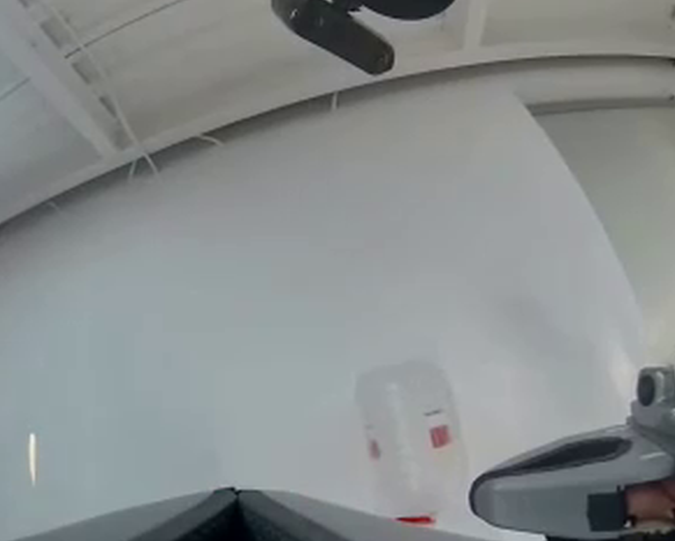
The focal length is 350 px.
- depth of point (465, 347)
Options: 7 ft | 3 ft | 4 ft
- 4 ft
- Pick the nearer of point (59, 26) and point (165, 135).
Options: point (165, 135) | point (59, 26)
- point (59, 26)
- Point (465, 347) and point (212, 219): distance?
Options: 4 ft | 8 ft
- 4 ft
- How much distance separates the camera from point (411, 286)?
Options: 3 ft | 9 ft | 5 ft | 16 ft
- 5 ft
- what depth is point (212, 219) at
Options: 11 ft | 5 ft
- 5 ft
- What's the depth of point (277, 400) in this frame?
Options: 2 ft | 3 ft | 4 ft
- 4 ft
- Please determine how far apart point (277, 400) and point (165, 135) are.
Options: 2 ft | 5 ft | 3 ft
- 5 ft
